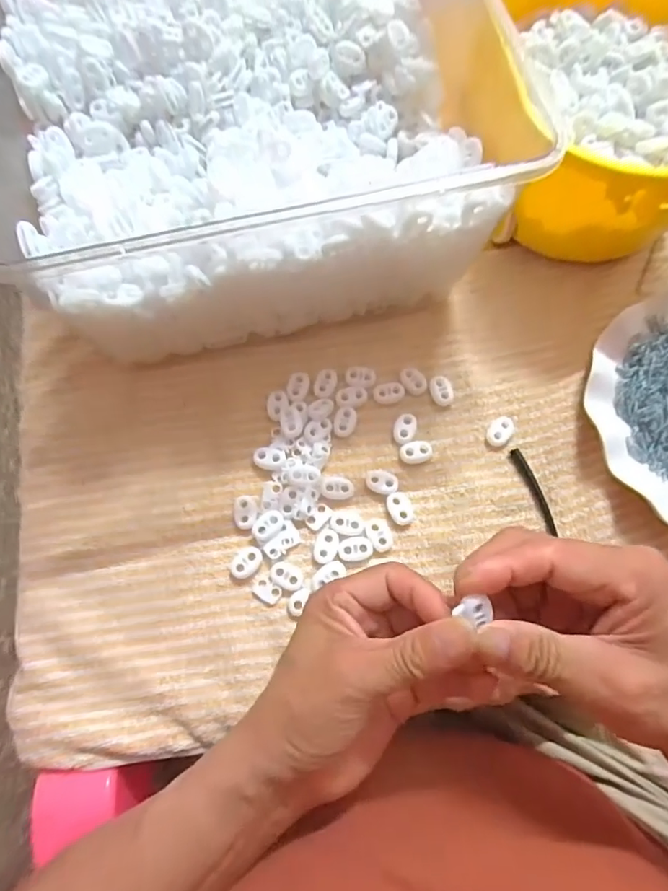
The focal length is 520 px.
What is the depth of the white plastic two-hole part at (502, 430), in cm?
36.8
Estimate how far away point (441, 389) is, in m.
0.372
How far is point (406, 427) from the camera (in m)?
0.364
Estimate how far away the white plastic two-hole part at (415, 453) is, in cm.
36.3
